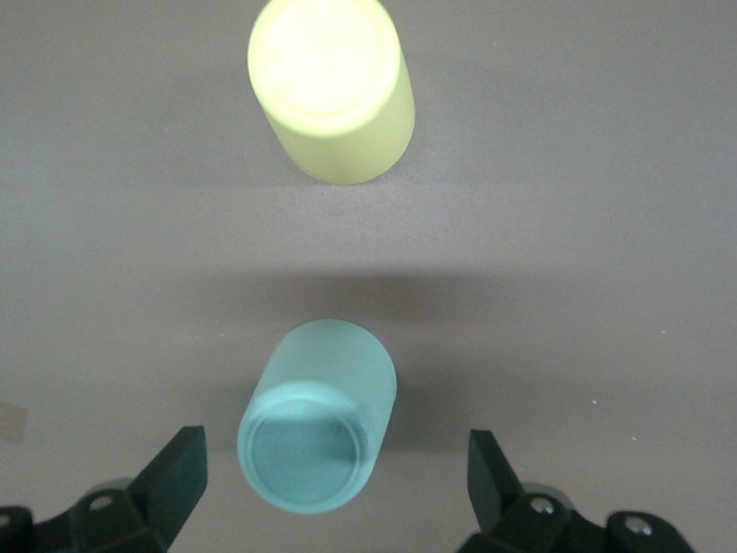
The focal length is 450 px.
(1) Which is closer to the hand's fingertips, the light blue cup @ 316,417 or the yellow cup @ 328,74?
Solution: My pick is the light blue cup.
